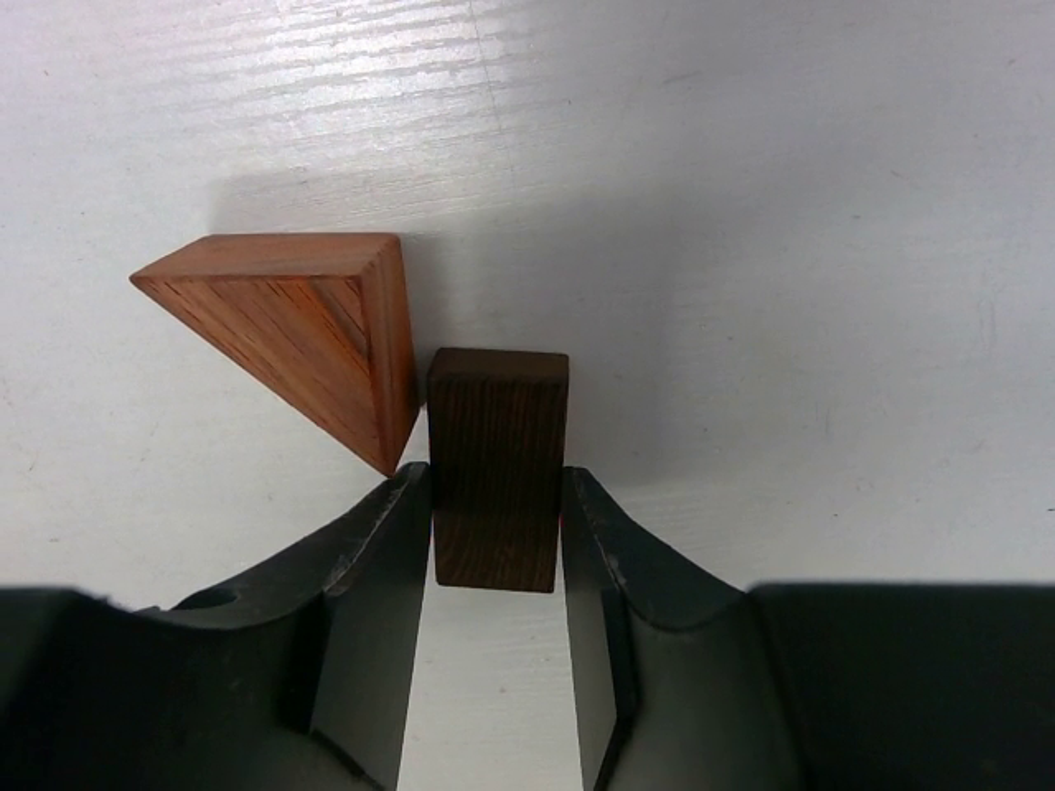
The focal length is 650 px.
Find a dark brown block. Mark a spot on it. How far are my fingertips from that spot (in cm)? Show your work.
Where the fingertips would meet: at (497, 479), depth ≈ 14.9 cm
Dark brown block: at (497, 402), depth ≈ 13.5 cm
Forward = object depth - fingertip depth = 13.5 - 14.9 = -1.4 cm
Right of the fingertips ≈ 0.0 cm
Down from the fingertips ≈ -1.8 cm
Distance = sqrt(forward^2 + right^2 + down^2) = sqrt((-1.4)^2 + 0.0^2 + (-1.8)^2) = 2.3 cm
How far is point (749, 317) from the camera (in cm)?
13.7
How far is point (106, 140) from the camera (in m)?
0.127
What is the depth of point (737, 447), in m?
0.153
